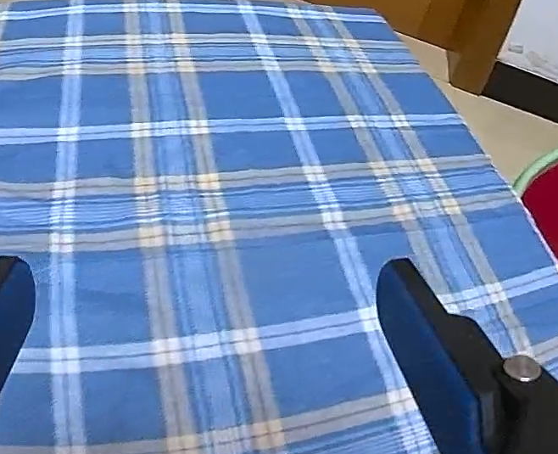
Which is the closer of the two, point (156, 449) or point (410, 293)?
point (410, 293)

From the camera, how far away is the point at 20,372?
0.205m

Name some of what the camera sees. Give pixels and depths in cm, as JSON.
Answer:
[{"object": "blue plaid cloth", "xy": [217, 158], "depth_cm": 31.3}]

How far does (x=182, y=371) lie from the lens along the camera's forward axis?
0.226 meters

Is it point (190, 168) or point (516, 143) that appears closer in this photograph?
point (190, 168)

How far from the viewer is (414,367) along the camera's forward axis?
0.101m

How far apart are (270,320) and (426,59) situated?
4.713 feet

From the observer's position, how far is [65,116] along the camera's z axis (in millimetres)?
306

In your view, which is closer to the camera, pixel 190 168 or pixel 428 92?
pixel 190 168

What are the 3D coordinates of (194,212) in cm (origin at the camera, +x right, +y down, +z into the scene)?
(-4.6, -0.8, 28.1)

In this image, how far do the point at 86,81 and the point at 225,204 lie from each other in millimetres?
138

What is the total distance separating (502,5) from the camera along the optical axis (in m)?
1.216

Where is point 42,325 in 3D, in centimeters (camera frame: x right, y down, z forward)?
(-10.6, 4.9, 22.1)

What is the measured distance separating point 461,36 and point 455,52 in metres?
0.051

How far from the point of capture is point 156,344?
23.1cm

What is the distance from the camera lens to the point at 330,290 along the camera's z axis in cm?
26.9

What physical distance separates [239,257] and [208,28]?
22.4 cm

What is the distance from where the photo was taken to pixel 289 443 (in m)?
0.215
